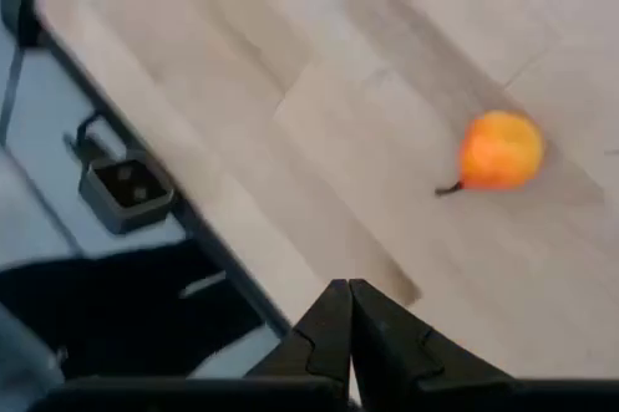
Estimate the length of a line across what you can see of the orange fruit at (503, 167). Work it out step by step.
Actual span ≈ 2.8 cm
Endpoints: (462, 146), (528, 180)
Apparent span = √((528 − 462)² + (180 − 146)²) = 74 px
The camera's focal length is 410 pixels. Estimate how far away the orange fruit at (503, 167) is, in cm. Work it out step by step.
Distance = focal length × actual span / apparent span = 410 × 2.8 / 74 = 15.5 cm
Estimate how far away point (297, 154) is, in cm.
23.3
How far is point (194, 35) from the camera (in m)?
0.244
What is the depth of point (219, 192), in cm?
27.3
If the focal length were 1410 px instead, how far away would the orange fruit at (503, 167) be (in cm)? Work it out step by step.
Distance = focal length × actual span / apparent span = 1410 × 2.8 / 74 = 53.4 cm
